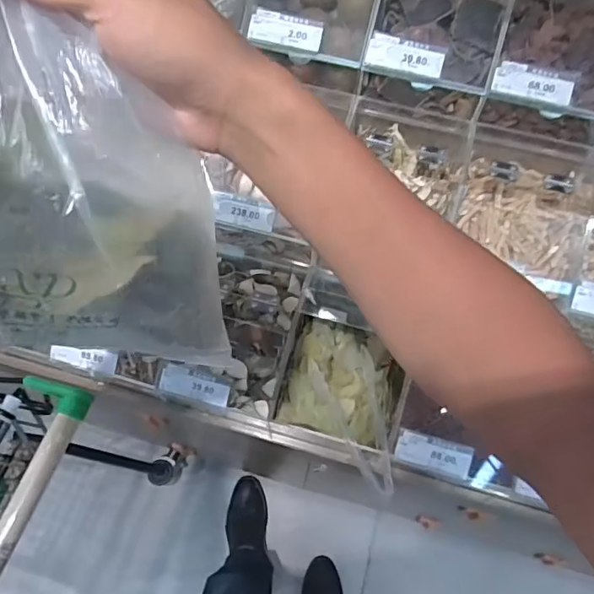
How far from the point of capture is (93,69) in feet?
0.735

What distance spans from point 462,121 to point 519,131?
0.259 feet

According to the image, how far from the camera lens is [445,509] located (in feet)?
4.257

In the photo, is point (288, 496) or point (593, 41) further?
point (288, 496)

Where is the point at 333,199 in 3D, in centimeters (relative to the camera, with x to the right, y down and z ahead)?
(1.8, -4.8, 25.6)

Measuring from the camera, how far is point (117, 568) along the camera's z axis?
1.341m

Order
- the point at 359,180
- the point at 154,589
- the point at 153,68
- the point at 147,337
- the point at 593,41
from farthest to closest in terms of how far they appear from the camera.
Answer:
the point at 154,589 → the point at 593,41 → the point at 147,337 → the point at 359,180 → the point at 153,68

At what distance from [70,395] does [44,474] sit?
8.7 cm

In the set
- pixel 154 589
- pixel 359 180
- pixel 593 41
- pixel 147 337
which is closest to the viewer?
pixel 359 180

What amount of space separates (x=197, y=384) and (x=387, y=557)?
2.953ft

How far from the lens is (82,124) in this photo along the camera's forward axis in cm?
23.2

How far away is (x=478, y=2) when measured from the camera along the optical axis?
66.1 cm

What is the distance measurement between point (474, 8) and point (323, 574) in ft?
4.179

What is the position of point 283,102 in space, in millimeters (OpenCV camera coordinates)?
(-6, -88, 238)

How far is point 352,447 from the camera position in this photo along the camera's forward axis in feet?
2.340

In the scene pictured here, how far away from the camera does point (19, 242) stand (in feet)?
0.786

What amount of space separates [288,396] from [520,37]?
0.560 m

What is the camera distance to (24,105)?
230mm

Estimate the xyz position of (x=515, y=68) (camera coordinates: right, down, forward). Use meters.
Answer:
(0.270, -0.283, 0.648)

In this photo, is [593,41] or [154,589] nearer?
[593,41]

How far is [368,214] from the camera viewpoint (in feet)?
0.840

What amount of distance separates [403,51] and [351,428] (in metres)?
0.500

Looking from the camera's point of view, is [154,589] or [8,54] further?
[154,589]
